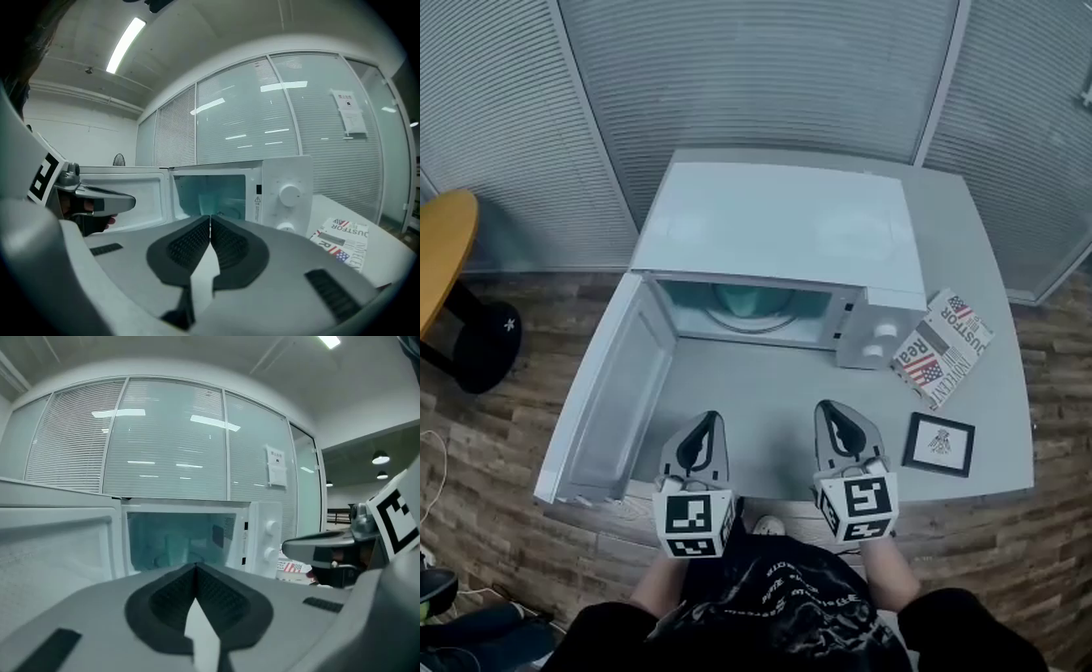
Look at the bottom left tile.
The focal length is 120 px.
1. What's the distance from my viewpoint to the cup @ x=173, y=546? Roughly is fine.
Seen from the camera, the cup @ x=173, y=546 lies at a depth of 31 centimetres.
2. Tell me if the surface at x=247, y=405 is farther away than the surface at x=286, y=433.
no
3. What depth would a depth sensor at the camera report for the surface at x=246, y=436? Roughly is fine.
From where the picture was taken, the surface at x=246, y=436 is about 120 centimetres away.
